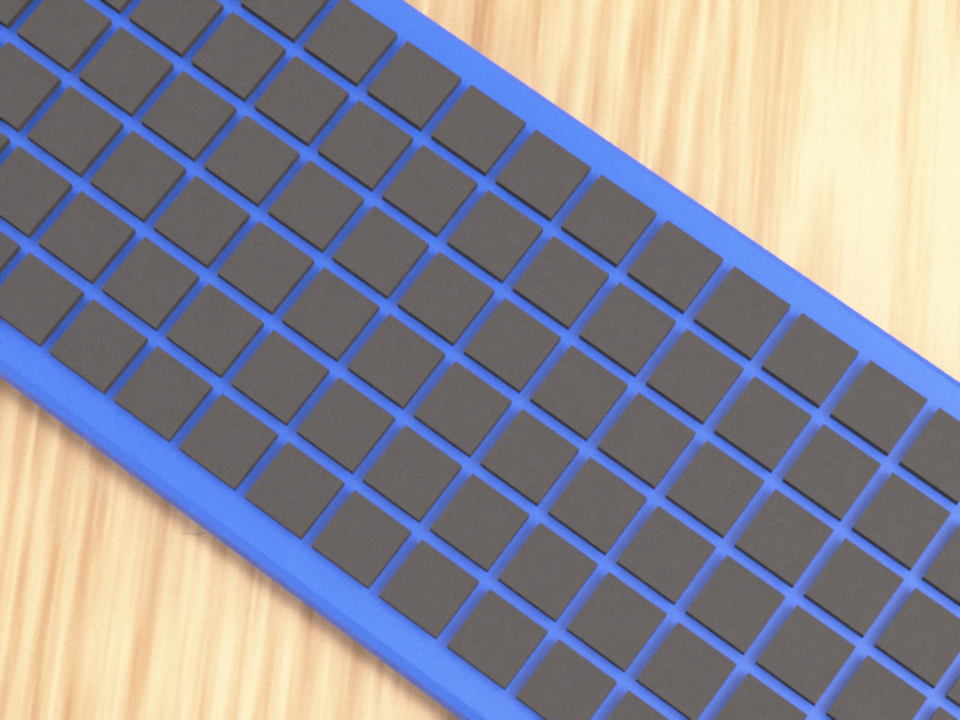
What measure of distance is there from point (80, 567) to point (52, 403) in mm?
38

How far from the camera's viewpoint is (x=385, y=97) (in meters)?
0.609

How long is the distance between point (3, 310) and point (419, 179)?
101 mm

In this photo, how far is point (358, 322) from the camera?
593 mm

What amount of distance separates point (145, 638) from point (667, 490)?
12.4 cm

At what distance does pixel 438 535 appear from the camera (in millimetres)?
579

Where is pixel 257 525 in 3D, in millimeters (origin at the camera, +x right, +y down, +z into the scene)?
(-50, 37, 582)

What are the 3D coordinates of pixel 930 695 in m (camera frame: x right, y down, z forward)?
(0.100, 0.074, 0.571)

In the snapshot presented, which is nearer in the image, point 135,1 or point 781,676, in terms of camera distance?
point 781,676

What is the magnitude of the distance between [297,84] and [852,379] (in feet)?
0.484

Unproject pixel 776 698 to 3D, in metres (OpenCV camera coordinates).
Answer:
(0.065, 0.075, 0.567)

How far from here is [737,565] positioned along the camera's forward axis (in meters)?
0.576

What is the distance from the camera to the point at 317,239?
0.599 metres

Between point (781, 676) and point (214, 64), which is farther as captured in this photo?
point (214, 64)

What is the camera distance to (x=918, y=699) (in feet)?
1.862

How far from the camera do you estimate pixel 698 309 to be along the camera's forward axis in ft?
1.959

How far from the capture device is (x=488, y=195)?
60.2cm

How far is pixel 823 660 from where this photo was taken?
0.570m

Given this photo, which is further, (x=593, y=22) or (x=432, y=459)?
(x=593, y=22)

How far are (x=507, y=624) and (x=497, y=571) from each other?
0.013 meters

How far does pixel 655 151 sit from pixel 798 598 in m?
0.117
